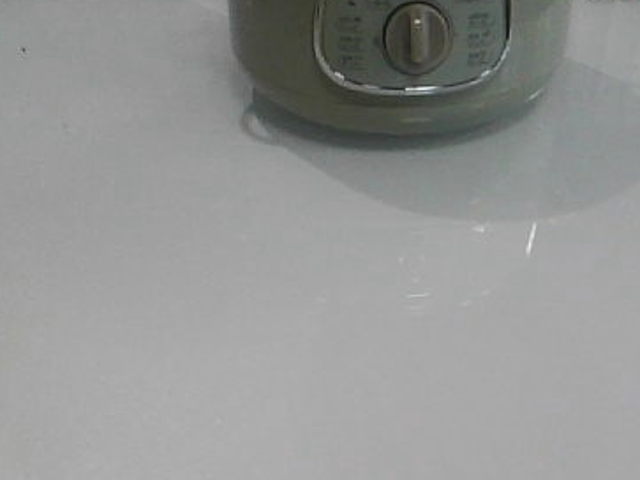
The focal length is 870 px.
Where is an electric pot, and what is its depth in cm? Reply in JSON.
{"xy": [383, 39], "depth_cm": 52.8}
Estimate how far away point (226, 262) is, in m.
0.504
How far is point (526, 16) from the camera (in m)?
0.554
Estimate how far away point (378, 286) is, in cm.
48.4
